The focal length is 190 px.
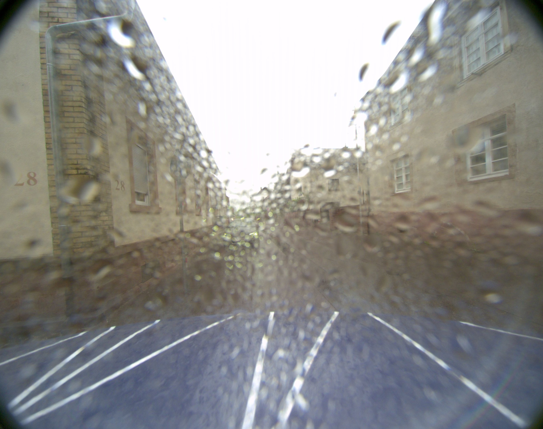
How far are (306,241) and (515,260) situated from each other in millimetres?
7447

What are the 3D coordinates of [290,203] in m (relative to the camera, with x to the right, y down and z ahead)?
(2.29, -1.67, 23.93)

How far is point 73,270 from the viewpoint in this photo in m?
2.79

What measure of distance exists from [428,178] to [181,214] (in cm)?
909

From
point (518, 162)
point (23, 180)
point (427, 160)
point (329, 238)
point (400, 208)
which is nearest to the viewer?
point (23, 180)

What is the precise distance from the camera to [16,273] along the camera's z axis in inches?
107

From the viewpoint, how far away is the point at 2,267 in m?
2.74

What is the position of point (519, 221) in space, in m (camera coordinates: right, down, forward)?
(5.74, 0.11, 4.42)

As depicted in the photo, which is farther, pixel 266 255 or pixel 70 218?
pixel 266 255

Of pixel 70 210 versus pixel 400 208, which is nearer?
pixel 70 210

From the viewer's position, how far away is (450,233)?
6.00m

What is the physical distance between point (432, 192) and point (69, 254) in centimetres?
941

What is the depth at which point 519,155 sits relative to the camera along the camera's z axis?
4.40 metres

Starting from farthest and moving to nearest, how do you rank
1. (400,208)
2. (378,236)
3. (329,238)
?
1. (329,238)
2. (378,236)
3. (400,208)

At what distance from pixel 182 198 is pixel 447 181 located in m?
9.49

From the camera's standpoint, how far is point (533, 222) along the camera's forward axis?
4.22 m

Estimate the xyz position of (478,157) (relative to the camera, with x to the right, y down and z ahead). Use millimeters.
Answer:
(6175, -1760, 5711)

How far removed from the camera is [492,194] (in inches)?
195

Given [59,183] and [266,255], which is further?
[266,255]

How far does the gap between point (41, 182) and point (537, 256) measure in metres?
9.43

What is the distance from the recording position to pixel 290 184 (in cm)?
2832

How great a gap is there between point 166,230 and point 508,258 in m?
9.22

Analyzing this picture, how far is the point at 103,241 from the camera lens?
10.7ft
